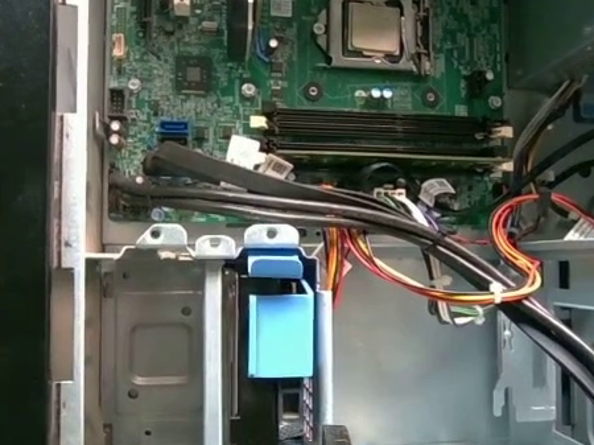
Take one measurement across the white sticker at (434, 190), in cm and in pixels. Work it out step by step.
Real size ≈ 1.9 cm
Endpoints: (419, 199), (448, 183)
Size in pixels = √((448 − 419)² + (199 − 183)²) = 33 px
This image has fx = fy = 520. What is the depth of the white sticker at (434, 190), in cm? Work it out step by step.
Distance = focal length × real size ÷ size in pixels = 520 × 1.9 ÷ 33 = 29.9 cm
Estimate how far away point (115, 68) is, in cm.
29.6
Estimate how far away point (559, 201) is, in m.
0.291
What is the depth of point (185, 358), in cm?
31.2
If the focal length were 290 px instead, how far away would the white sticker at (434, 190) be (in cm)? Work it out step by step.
Distance = focal length × real size ÷ size in pixels = 290 × 1.9 ÷ 33 = 16.7 cm
